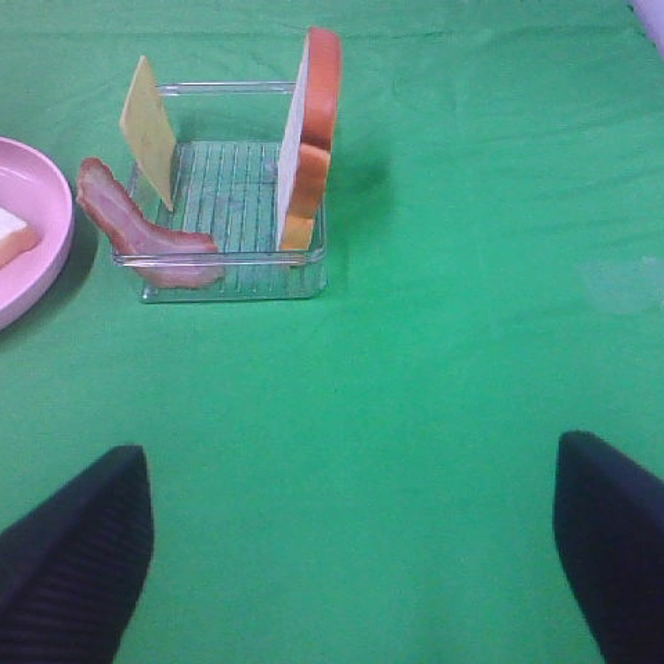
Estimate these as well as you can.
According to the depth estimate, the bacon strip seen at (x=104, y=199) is 16.5 in from the camera.
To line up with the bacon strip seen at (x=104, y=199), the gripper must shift left.
